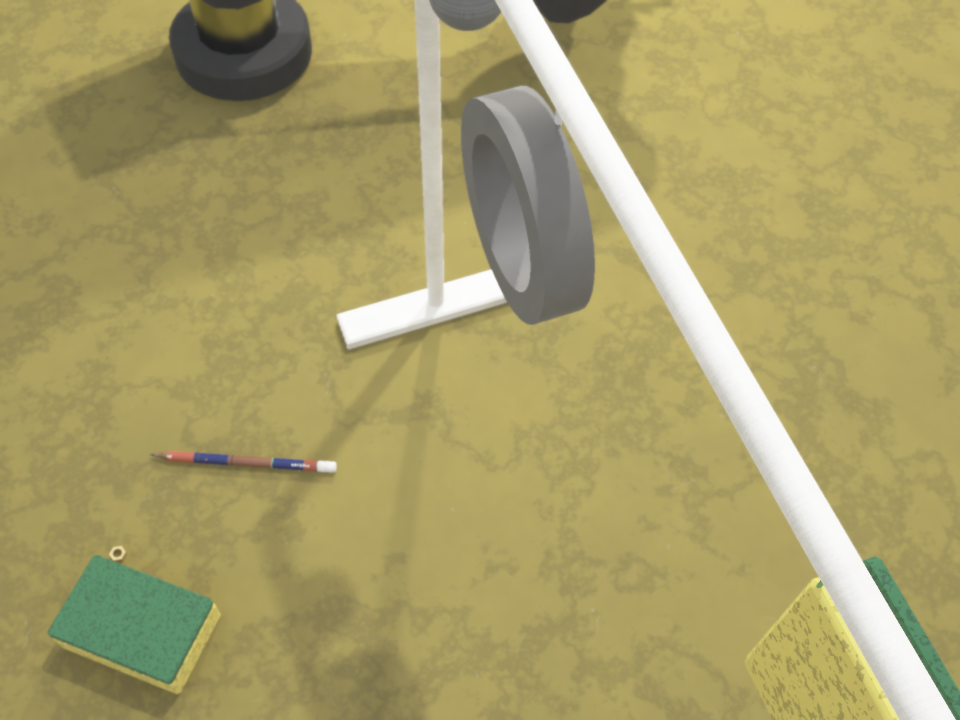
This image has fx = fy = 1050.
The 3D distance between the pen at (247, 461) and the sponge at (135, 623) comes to 6 in.
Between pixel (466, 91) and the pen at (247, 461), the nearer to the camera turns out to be the pen at (247, 461).
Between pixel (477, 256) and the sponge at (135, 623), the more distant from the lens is pixel (477, 256).
